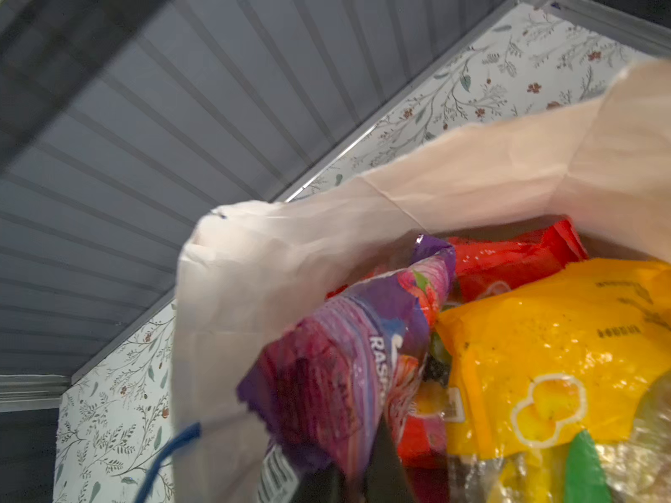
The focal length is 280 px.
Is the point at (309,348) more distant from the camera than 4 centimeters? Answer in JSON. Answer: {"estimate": true}
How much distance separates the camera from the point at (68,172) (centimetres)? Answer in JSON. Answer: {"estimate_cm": 38.5}
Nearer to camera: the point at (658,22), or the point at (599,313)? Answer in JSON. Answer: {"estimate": "point at (599,313)"}
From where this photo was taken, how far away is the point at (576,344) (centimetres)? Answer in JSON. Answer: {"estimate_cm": 11.7}
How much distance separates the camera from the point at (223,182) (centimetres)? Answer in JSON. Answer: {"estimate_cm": 48.8}
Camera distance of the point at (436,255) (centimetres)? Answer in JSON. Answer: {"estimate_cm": 15.5}
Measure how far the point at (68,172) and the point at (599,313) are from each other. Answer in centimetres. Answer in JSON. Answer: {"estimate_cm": 54.8}
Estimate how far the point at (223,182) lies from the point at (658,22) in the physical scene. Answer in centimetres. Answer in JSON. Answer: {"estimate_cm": 67.0}
